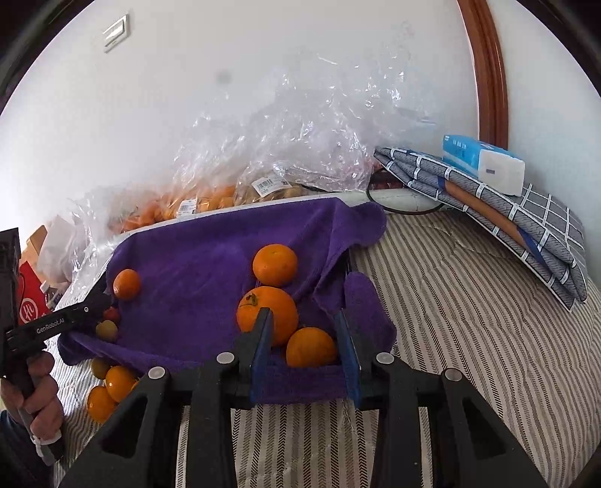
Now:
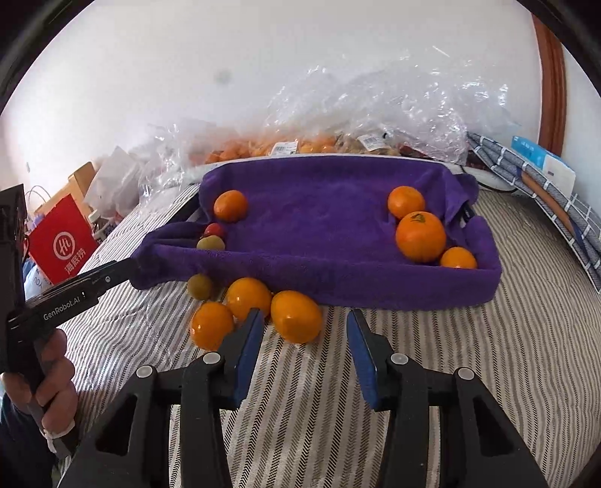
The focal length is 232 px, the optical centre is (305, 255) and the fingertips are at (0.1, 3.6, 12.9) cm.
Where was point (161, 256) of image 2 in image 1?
[76, 340]
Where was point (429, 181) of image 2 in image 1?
[317, 225]
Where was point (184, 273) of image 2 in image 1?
[94, 354]
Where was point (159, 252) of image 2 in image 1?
[74, 337]
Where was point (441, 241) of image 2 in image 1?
[293, 319]
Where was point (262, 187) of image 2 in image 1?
[157, 258]
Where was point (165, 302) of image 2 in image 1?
[84, 378]
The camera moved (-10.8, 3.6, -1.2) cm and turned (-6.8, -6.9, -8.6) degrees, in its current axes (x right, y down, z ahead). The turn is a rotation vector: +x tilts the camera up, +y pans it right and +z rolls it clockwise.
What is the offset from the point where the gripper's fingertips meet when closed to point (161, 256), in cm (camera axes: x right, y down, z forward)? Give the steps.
Match in image 1: (76, 340)
Lens distortion: too large to triangulate
Estimated depth ≈ 19.8 cm
Right of the camera ≈ -14.3 cm
Down from the camera ≈ 0.1 cm
Offset = (right, down, depth) - fingertips = (-14.3, 0.1, 19.8) - (0.1, 3.6, 12.9) = (-14.4, -3.5, 6.9) cm
Between the fingers? no
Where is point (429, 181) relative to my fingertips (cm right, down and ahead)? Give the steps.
Match in image 1: (317, 225)
Lens distortion: too large to triangulate
Estimated depth ≈ 25.3 cm
Right of the camera ≈ 15.7 cm
Down from the camera ≈ -9.3 cm
Offset = (right, down, depth) - fingertips = (15.7, -9.3, 25.3) - (0.1, 3.6, 12.9) = (15.6, -12.9, 12.4) cm
Between the fingers? no
